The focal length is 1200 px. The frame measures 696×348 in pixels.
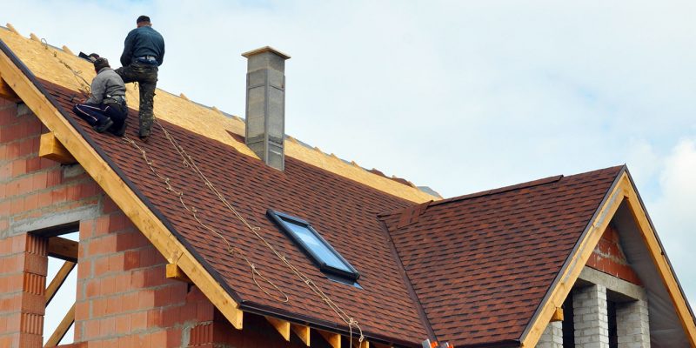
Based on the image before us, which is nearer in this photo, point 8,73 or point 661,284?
point 8,73

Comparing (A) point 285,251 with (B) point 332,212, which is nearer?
(A) point 285,251

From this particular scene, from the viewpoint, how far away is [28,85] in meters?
14.9

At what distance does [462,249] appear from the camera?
57.5ft

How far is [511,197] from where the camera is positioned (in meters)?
18.7

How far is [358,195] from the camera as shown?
2016 centimetres

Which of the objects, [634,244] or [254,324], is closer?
[254,324]

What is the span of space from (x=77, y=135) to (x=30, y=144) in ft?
5.14

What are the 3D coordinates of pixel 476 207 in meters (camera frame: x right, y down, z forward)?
(2.01, 0.52, 18.73)

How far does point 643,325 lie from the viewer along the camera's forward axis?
18.0m

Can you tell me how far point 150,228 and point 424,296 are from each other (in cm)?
475

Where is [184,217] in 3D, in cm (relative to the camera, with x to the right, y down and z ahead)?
(-192, 52, 1407)

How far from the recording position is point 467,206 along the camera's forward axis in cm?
1886

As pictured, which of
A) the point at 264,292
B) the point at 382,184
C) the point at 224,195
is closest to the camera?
the point at 264,292

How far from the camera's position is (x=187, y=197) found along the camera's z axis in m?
15.0

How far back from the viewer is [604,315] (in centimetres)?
1681

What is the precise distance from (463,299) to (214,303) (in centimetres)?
459

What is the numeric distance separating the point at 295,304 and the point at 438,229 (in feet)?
17.4

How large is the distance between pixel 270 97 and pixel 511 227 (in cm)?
449

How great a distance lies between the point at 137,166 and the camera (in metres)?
14.7

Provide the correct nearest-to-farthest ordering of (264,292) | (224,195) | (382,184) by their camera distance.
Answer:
(264,292) < (224,195) < (382,184)

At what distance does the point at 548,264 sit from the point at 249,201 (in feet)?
13.7

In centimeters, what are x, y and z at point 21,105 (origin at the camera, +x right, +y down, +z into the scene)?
(-429, -90, 1573)
